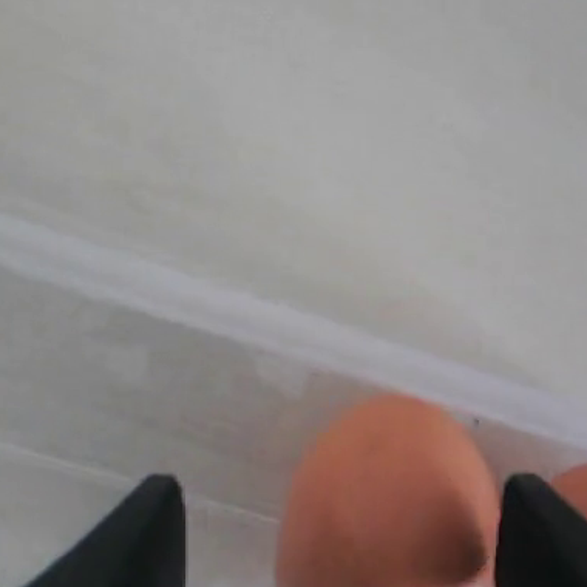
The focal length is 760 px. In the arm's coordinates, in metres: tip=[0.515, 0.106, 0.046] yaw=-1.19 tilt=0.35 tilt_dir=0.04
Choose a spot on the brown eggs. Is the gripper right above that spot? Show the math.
Brown eggs: at (377, 575)
Spot straight below the gripper: (343, 519)
Offset right in the picture ~ 0.004 m
Offset up in the picture ~ -0.008 m
Picture right, in the arm's axes = (cos(yaw), sin(yaw)) = (cos(-1.19), sin(-1.19)) = (0.372, -0.928)
Picture up, in the arm's axes = (-sin(yaw), cos(yaw)) = (0.928, 0.372)
Move = offset right * picture right + offset up * picture up = 0.004 * (0.372, -0.928) + (-0.008) * (0.928, 0.372) = (-0.006, -0.007) m
New position = tip + move = (0.515, 0.106) + (-0.006, -0.007) = (0.509, 0.099) m
Length of the move = sqrt((-0.006)**2 + (-0.007)**2) = 0.009 m
Lined up (within 0.02 m)? 0.009 < 0.02, so yes
